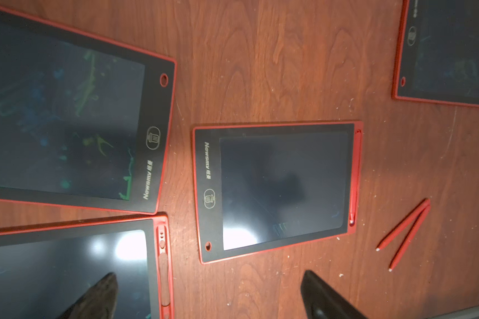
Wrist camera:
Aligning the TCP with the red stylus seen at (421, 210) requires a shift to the right.
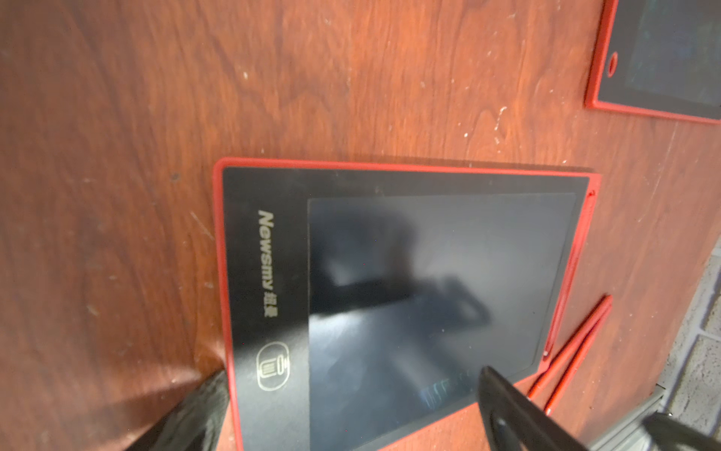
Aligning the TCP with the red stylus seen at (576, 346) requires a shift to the right.
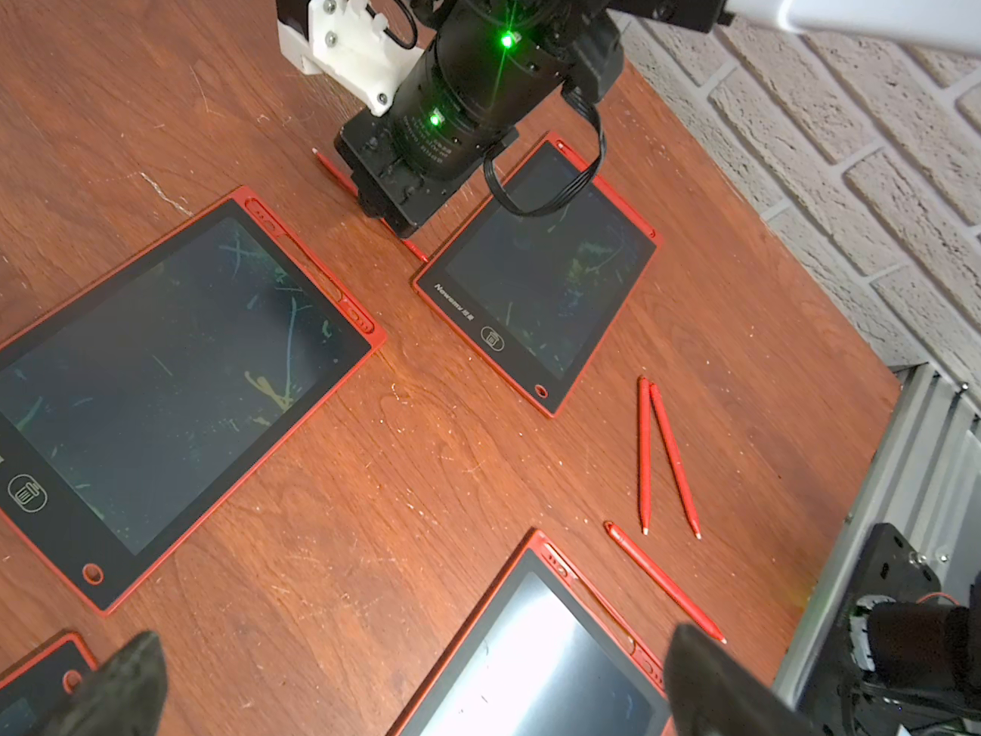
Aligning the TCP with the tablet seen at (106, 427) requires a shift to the left.
